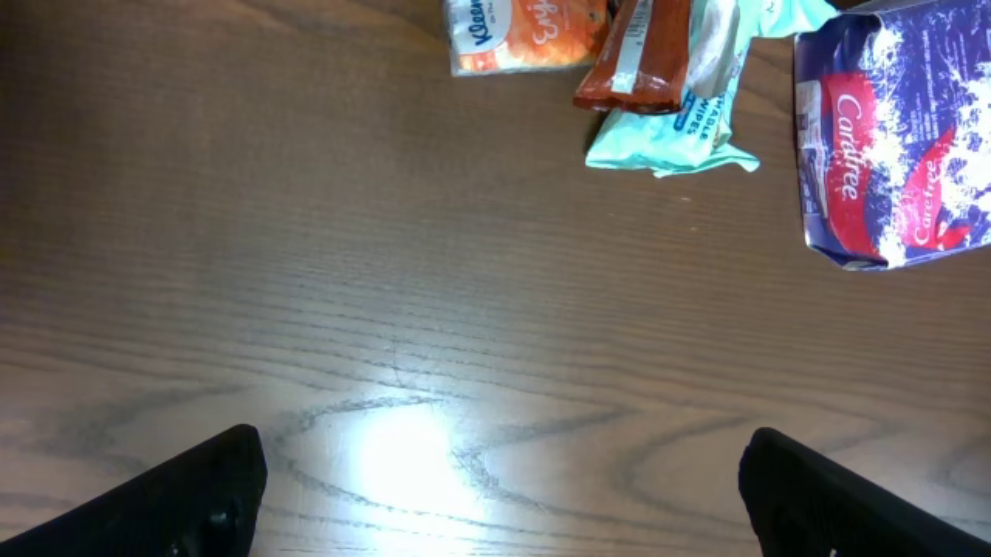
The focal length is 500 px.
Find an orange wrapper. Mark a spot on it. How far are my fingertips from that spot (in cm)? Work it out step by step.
Where the fingertips would meet: pixel (494, 457), depth ~ 9.5 cm
Orange wrapper: pixel (514, 36), depth ~ 22.1 cm
Ahead = object depth - fingertip depth = 22.1 - 9.5 = 12.6 cm
Right of the fingertips ~ 0.8 cm
Down from the fingertips ~ -14.1 cm
Distance = sqrt(ahead**2 + right**2 + down**2) = sqrt(12.6**2 + 0.8**2 + (-14.1)**2) = 18.9 cm
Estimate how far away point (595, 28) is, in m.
0.23
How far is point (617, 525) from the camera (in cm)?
31.8
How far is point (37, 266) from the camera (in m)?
0.24
